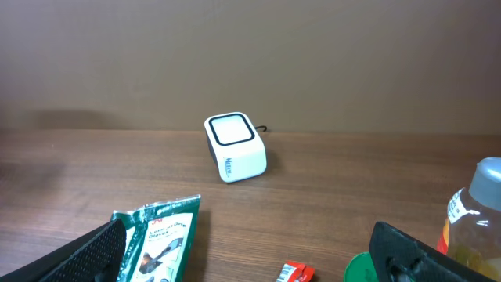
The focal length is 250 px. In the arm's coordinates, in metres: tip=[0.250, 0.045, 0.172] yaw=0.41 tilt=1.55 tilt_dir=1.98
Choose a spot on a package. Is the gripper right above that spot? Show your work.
Package: pixel (157, 238)
Spot straight below the gripper: below the picture
Offset right in the picture ≈ -0.124 m
Offset up in the picture ≈ 0.160 m
Picture right, in the arm's axes = (cos(yaw), sin(yaw)) = (cos(0.41), sin(0.41)) = (0.917, 0.399)
Picture up, in the arm's axes = (-sin(yaw), cos(yaw)) = (-0.399, 0.917)
Move = offset right × picture right + offset up × picture up = -0.124 × (0.917, 0.399) + 0.160 × (-0.399, 0.917) = (-0.178, 0.097) m
Goal = tip + move = (0.250, 0.045) + (-0.178, 0.097) = (0.072, 0.142) m
Length of the move = √((-0.178)² + 0.097²) = 0.203 m
Lined up (within 0.02 m)? 0.203 ≥ 0.02, so no
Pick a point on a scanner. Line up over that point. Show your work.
Scanner: pixel (233, 146)
Spot straight below the gripper: below the picture
Offset right in the picture ≈ -0.036 m
Offset up in the picture ≈ 0.326 m
Picture right, in the arm's axes = (cos(yaw), sin(yaw)) = (cos(0.41), sin(0.41)) = (0.917, 0.399)
Picture up, in the arm's axes = (-sin(yaw), cos(yaw)) = (-0.399, 0.917)
Move = offset right × picture right + offset up × picture up = -0.036 × (0.917, 0.399) + 0.326 × (-0.399, 0.917) = (-0.163, 0.285) m
Goal = tip + move = (0.250, 0.045) + (-0.163, 0.285) = (0.087, 0.330) m
Length of the move = √((-0.163)² + 0.285²) = 0.328 m
Lined up to begin with (within 0.02 m)? 0.328 ≥ 0.02, so no
